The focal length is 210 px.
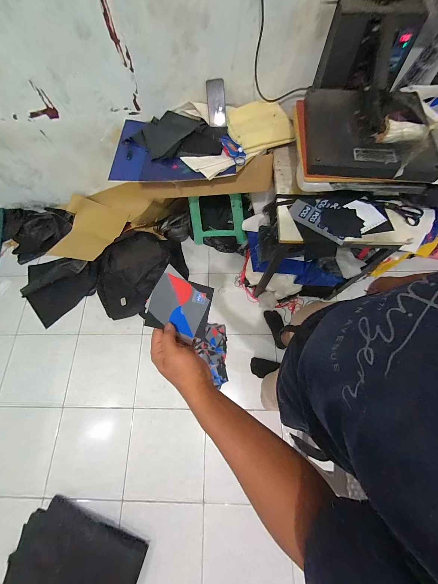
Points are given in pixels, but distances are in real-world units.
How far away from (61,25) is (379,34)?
3.533 feet

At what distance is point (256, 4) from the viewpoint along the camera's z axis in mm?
715

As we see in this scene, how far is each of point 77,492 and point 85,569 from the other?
283 millimetres

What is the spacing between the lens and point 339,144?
79.3 centimetres

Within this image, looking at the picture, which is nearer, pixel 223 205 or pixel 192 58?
pixel 192 58

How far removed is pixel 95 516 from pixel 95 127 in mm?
1890

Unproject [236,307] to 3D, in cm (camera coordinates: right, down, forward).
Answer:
(11.0, 9.6, 135.6)

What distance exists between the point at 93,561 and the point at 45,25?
2138 mm

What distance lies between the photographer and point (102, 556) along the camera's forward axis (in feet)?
3.177

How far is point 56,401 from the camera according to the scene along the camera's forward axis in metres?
1.205

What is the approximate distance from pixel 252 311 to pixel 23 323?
1419 mm

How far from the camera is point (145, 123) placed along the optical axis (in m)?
1.011

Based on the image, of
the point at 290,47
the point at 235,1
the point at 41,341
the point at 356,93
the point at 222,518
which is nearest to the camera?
the point at 356,93

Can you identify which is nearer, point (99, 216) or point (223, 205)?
point (223, 205)

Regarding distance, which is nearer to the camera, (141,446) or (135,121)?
(135,121)

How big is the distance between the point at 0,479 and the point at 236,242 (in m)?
1.781

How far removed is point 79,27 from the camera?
2.412 feet

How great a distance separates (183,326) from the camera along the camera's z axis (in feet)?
1.167

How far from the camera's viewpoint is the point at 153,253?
135.2 centimetres

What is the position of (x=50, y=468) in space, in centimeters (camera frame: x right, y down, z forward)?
(-83.6, 87.5, 106.4)

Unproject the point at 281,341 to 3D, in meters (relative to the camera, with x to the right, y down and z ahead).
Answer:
(0.351, 0.279, 1.200)

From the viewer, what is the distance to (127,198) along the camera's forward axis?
1558mm

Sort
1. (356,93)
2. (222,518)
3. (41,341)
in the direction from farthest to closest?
(41,341), (222,518), (356,93)
